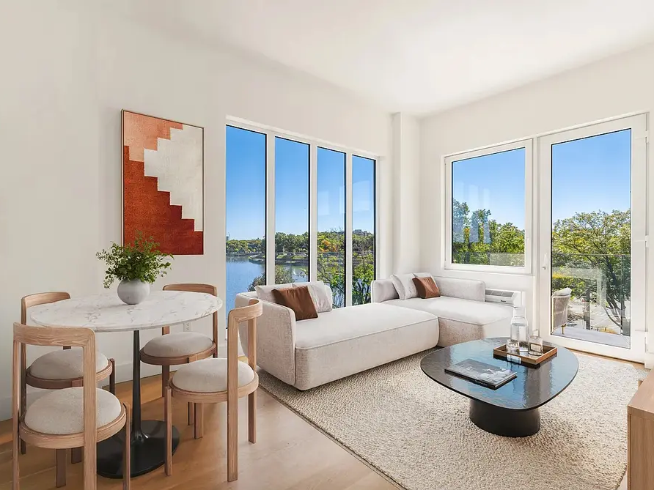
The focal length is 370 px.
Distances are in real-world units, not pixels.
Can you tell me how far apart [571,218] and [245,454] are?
3871 millimetres

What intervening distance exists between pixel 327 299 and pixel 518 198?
2621 millimetres

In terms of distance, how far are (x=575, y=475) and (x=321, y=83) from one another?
387 centimetres

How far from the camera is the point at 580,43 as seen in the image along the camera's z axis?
3.31 m

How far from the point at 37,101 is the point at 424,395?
3.41 m

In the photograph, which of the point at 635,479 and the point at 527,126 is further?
the point at 527,126

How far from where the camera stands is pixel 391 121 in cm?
510

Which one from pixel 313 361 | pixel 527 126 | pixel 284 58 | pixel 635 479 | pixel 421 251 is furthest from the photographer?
pixel 421 251

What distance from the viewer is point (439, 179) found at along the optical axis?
16.7ft

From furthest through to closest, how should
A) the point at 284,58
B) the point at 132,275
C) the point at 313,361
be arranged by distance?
1. the point at 284,58
2. the point at 313,361
3. the point at 132,275

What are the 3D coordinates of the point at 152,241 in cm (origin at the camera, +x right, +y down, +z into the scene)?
(-138, -3, 287)

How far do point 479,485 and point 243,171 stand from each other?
3.22m

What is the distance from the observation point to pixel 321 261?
446 cm

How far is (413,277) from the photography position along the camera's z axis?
15.1ft

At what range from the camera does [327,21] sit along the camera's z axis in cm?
290

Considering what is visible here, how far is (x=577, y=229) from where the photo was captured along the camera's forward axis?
12.8 feet

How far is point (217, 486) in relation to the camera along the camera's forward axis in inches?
66.6

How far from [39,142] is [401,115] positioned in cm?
405

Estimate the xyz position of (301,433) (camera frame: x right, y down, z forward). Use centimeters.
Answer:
(-15, 113, 220)

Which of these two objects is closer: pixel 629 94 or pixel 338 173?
pixel 629 94

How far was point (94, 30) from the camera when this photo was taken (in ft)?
8.86

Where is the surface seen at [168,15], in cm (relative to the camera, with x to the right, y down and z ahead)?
(-123, -178, 281)
